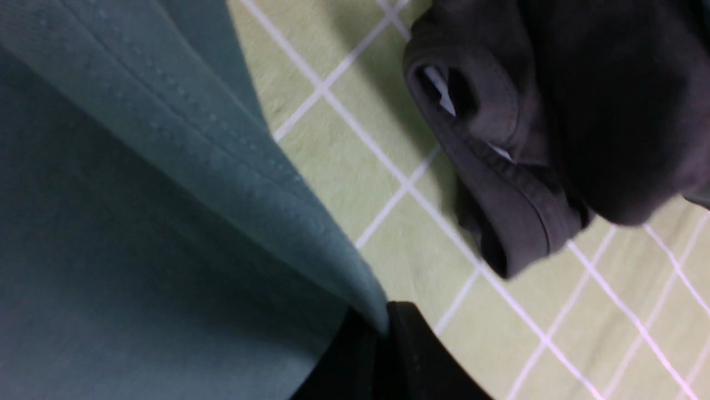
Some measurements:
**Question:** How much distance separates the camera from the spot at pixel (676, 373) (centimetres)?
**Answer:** It's about 25 centimetres away.

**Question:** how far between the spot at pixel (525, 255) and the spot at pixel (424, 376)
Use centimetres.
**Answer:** About 12 centimetres apart.

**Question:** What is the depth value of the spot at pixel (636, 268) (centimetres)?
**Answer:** I'd estimate 24 centimetres.

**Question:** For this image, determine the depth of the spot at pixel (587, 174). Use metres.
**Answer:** 0.19 metres or so.

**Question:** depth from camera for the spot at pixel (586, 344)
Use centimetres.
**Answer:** It's roughly 23 centimetres from the lens.

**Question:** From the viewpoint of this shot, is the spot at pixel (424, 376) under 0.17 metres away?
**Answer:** yes

